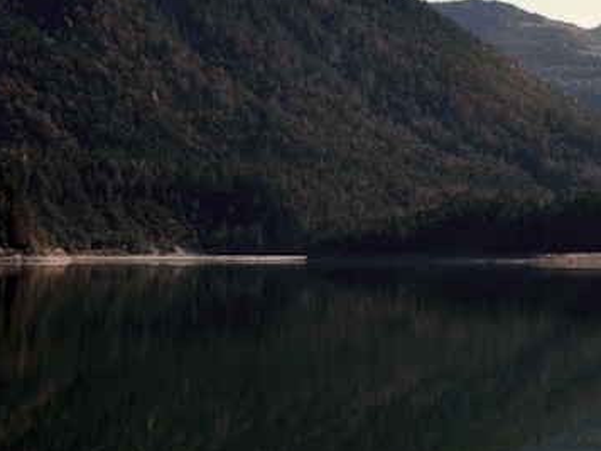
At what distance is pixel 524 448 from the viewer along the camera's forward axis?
2467 inches

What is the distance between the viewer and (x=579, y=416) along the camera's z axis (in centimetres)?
7255

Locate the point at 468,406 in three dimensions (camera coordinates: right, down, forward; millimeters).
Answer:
(8976, 9626, 77263)

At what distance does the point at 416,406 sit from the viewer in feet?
254

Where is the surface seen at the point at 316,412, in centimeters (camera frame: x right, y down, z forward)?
(87, 938, 7346)

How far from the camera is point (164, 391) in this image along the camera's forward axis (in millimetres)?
79199

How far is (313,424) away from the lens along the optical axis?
227 ft

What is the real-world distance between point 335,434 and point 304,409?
8.27 m

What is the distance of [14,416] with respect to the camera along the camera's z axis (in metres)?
67.9

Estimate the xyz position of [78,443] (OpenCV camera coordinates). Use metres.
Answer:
(-9.00, 8.87, 60.91)

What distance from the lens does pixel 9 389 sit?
77.1 metres

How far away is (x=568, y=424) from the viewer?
69817mm

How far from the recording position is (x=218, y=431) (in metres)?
65.6
